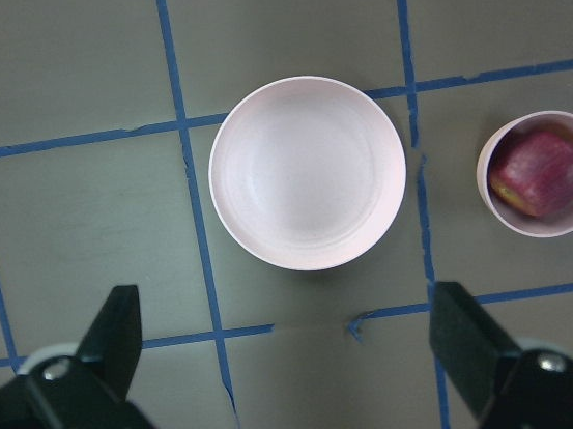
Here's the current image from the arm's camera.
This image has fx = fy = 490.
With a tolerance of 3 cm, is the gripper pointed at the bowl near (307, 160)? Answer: No
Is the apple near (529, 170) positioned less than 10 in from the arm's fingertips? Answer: No
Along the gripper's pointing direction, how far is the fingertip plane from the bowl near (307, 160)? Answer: Approximately 0.352 m
